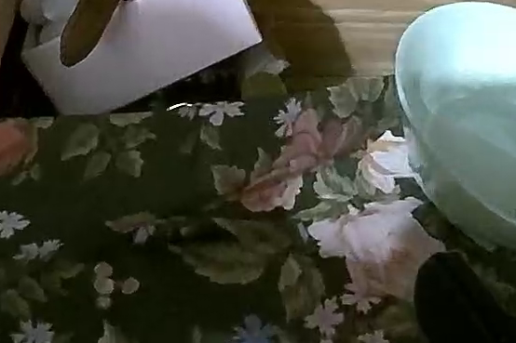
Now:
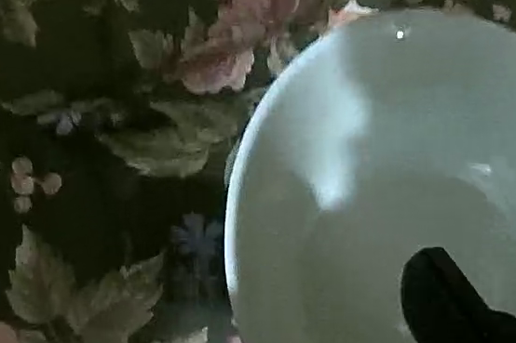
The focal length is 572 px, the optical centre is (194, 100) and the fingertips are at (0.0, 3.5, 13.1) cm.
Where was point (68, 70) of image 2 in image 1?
[160, 195]
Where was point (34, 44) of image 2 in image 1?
[139, 175]
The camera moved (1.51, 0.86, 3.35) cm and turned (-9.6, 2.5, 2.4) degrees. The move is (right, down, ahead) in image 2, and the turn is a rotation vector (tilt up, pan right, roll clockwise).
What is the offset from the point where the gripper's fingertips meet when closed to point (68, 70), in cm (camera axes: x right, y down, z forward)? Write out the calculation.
Same point in image 1: (160, 195)
Lens distortion: small
Corrected for the turn = (160, 195) rotated by (9.6, -2.5, -2.4) degrees = (137, 100)
Shift in x = 137 − 68 = 69 px
Pixels from centre = 137 − 194 = -57 px
Depth = (focal length × move right − pixels from centre × move ahead) ÷ shift = (572 × 1.51 − (-57) × 3.35) ÷ 69 = (863.72 − (-190.95)) ÷ 69 = 1054.67 ÷ 69 = 15.3 cm
Right of the camera = (x − centre x) × depth ÷ focal length = (68 − 194) × 15.3 ÷ 572 = -3.4 cm
Down from the camera = (y − centre y) × depth ÷ focal length = (70 − 100) × 15.3 ÷ 572 = -0.8 cm
From the fingertips = (right, down, depth) − fingertips = (-3.4, -0.8, 15.3) − (0.0, 3.5, 13.1) = (-3.4, -4.3, 2.2) cm
Would the fingertips close on that exact spot? no
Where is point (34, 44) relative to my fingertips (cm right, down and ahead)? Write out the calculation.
Same point in image 1: (139, 175)
Lens distortion: small
Corrected for the turn = (139, 175) rotated by (9.6, -2.5, -2.4) degrees = (115, 82)
Shift in x = 115 − 34 = 81 px
Pixels from centre = 115 − 194 = -79 px
Depth = (focal length × move right − pixels from centre × move ahead) ÷ shift = (572 × 1.51 − (-79) × 3.35) ÷ 81 = (863.72 − (-264.65)) ÷ 81 = 1128.37 ÷ 81 = 13.9 cm
Right of the camera = (x − centre x) × depth ÷ focal length = (34 − 194) × 13.9 ÷ 572 = -3.9 cm
Down from the camera = (y − centre y) × depth ÷ focal length = (44 − 100) × 13.9 ÷ 572 = -1.4 cm
From the fingertips = (right, down, depth) − fingertips = (-3.9, -1.4, 13.9) − (0.0, 3.5, 13.1) = (-3.9, -4.9, 0.8) cm
Would the fingertips close on that exact spot? no
